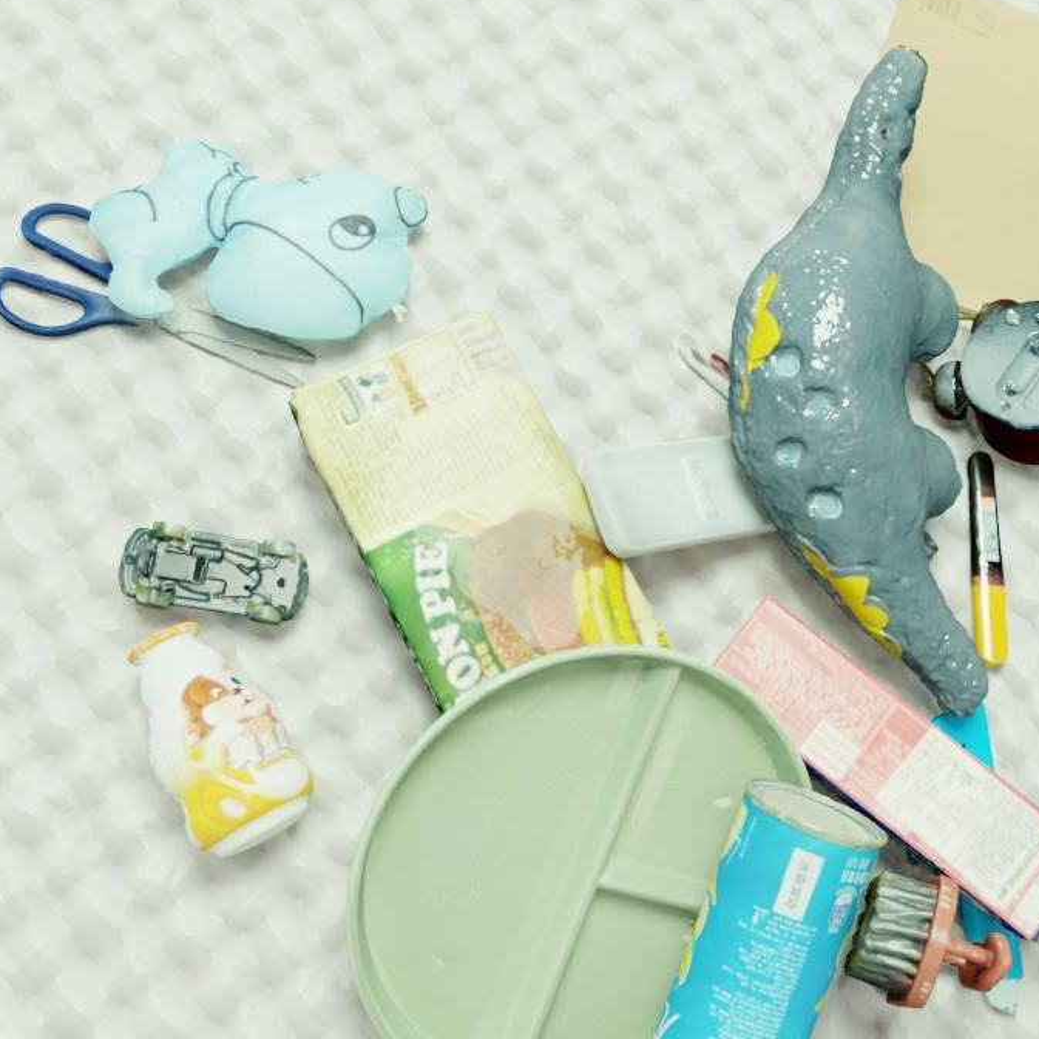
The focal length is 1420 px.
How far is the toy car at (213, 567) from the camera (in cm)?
70.9
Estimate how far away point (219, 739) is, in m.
0.64
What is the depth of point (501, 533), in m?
0.69
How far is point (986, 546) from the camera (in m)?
0.79
